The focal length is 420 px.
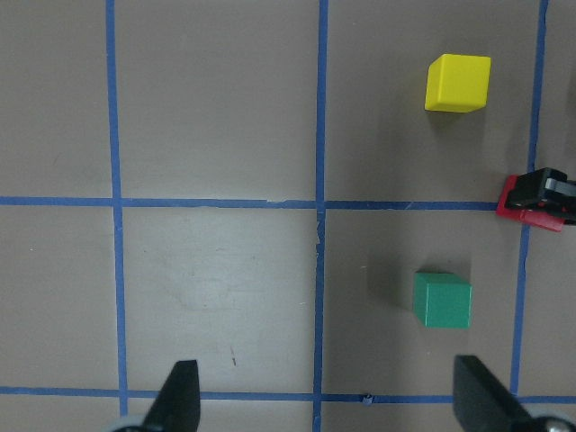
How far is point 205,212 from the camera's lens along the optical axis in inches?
19.50

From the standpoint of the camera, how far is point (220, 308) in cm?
50.8

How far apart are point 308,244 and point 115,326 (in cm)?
25.8

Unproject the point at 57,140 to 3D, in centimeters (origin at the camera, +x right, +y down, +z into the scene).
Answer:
(-27.6, -8.7, 48.8)

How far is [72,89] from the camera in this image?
0.481 metres

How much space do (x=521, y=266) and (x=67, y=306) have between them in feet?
1.812

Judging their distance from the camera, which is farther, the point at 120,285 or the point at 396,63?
the point at 120,285

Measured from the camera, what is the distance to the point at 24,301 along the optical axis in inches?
20.11

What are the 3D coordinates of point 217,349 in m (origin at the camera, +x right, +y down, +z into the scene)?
(-0.092, 0.166, 0.514)

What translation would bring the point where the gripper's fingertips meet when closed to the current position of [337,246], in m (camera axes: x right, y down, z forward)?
(0.042, -0.021, 0.337)

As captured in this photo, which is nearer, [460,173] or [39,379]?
[460,173]

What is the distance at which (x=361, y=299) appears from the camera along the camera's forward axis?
0.504 m

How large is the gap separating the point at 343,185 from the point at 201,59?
0.716 feet

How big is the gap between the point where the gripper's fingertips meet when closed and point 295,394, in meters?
0.393

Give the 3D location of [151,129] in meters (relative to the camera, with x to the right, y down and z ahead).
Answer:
(-0.164, -0.100, 0.485)

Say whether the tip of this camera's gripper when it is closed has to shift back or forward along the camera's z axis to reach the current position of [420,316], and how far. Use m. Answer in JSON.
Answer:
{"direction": "forward", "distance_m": 0.312}

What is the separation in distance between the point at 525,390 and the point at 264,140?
1.454 ft

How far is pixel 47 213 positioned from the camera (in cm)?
49.8

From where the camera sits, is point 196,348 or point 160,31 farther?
point 196,348

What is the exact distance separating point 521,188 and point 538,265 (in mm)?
121

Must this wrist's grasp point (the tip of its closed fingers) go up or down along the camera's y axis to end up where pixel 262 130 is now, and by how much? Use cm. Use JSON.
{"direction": "up", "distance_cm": 15.6}

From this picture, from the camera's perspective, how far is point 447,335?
507 millimetres

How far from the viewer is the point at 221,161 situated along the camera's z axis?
488 millimetres

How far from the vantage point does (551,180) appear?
1.234ft

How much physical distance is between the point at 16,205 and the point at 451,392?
0.577 m
